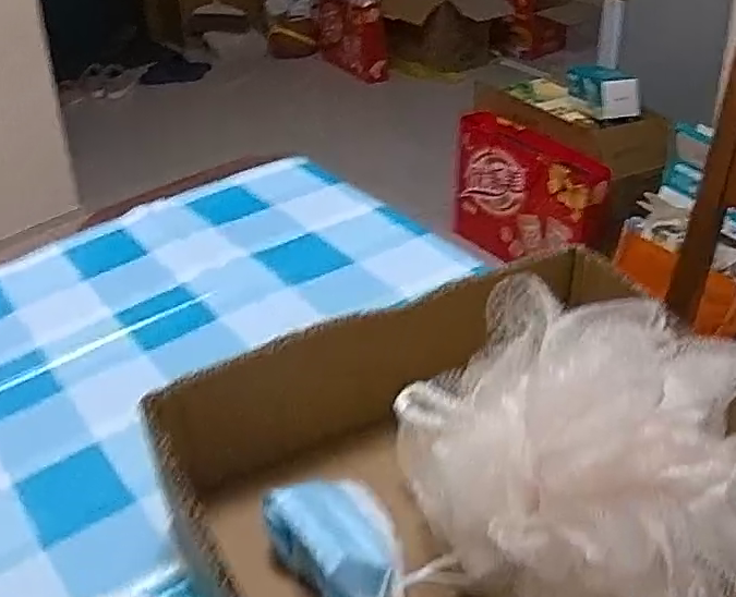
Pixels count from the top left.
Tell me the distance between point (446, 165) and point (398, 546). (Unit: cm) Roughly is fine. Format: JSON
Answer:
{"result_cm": 229}
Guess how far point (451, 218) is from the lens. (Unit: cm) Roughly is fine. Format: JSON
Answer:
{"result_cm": 224}
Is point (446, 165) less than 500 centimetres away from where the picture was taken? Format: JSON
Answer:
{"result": true}
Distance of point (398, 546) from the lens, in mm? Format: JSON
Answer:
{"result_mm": 328}
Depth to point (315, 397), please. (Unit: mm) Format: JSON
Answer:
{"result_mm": 400}
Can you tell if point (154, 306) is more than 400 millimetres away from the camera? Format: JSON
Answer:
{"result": true}
